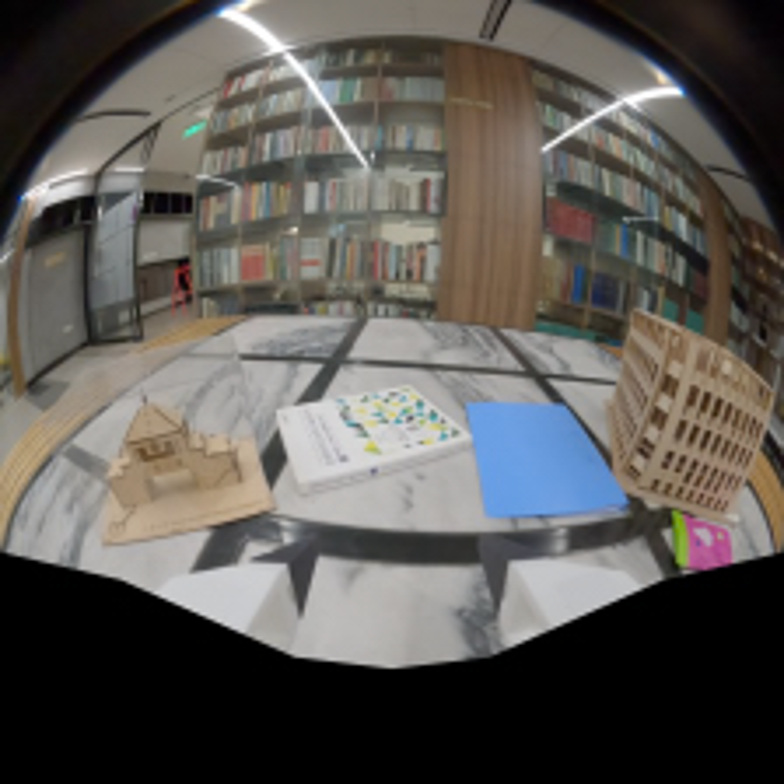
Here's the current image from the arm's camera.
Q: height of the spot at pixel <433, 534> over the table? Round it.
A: 0 centimetres
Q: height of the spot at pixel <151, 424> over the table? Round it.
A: 12 centimetres
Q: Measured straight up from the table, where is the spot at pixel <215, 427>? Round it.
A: 10 centimetres
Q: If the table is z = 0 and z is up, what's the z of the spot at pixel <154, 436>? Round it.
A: 11 centimetres
